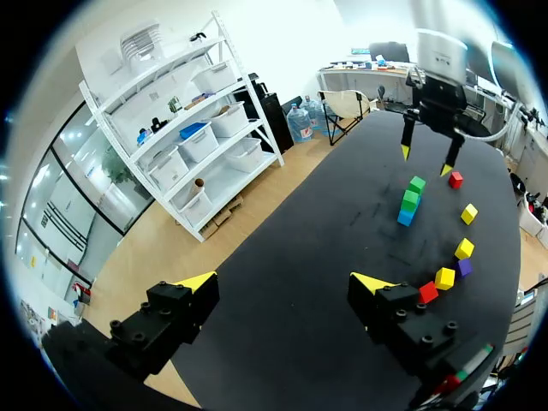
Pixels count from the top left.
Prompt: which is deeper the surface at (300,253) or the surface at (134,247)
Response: surface at (134,247)

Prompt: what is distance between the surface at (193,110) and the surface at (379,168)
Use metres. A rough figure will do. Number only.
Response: 1.25

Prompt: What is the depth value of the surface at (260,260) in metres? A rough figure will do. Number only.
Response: 0.37

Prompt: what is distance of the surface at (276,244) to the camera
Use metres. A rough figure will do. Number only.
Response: 0.39

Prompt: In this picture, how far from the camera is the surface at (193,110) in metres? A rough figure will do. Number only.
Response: 1.05

